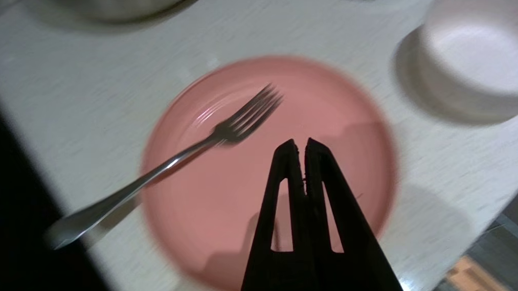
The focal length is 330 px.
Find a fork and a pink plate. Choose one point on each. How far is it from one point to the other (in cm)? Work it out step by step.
Fork: at (168, 162), depth ≈ 26.9 cm
Pink plate: at (229, 216), depth ≈ 24.9 cm
Gap across the image ≈ 6.6 cm
Depth gap = 26.9 - 24.9 = 2.0 cm
Total distance = √(gap across the image² + depth gap²) = √(6.6² + 2.0²) = 6.9 cm
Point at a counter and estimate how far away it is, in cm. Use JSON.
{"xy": [97, 103], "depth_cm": 31.3}
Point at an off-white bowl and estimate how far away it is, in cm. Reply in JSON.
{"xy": [501, 53], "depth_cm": 27.0}
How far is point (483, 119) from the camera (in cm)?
26.2
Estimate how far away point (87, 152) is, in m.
0.29
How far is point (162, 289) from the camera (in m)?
0.24
